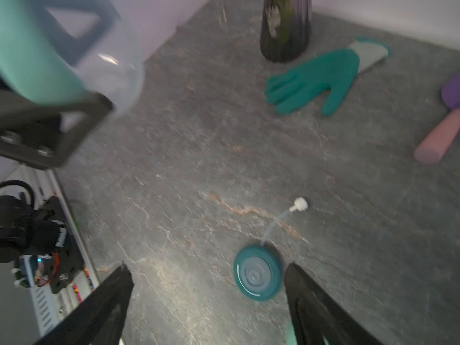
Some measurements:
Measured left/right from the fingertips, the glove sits 23 cm to the right.
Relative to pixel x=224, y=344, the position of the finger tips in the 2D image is higher.
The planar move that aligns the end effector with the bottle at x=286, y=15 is 14 cm to the right and 16 cm up.
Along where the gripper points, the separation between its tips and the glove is 34 cm.
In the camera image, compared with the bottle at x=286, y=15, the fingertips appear lower.
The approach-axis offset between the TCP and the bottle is 37 cm.
